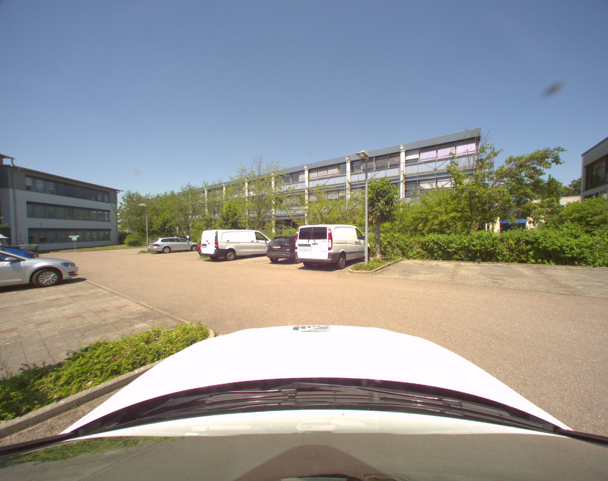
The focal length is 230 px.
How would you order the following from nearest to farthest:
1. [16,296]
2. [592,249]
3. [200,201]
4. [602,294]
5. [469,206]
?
[602,294], [16,296], [592,249], [469,206], [200,201]

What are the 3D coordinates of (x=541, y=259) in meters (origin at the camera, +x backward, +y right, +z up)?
(-9.45, 9.69, -0.83)

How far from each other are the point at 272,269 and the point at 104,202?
147 ft

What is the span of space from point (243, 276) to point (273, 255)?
10.3ft

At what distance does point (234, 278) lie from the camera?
8210 mm

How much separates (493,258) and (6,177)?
151 feet

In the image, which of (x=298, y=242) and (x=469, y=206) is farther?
(x=469, y=206)

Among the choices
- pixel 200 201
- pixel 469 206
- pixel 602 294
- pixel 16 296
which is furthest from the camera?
pixel 200 201

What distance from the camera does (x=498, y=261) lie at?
10342 mm

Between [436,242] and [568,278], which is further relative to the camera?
[436,242]

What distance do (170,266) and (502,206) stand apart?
1811cm

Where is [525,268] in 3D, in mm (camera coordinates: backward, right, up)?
(-8714, 8311, -1108)

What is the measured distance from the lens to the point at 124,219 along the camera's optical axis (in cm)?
3189

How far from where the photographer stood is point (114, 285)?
25.2 ft

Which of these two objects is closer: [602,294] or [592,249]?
[602,294]

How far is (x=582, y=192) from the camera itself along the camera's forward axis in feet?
81.6

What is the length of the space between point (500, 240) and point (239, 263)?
496 inches

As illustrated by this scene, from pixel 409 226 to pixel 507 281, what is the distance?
276 inches

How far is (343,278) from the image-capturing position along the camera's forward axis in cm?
764

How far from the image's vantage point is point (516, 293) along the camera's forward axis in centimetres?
544

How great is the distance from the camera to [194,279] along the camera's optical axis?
27.1 feet

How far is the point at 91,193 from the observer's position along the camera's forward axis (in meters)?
36.4

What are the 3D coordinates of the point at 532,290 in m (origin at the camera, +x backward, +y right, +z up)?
(-5.63, 5.54, -1.24)
